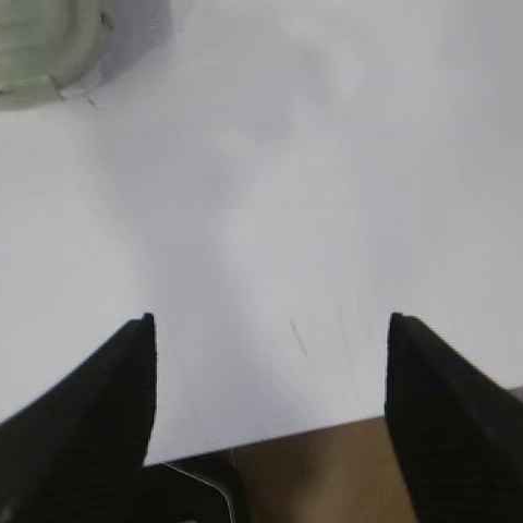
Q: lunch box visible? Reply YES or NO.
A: YES
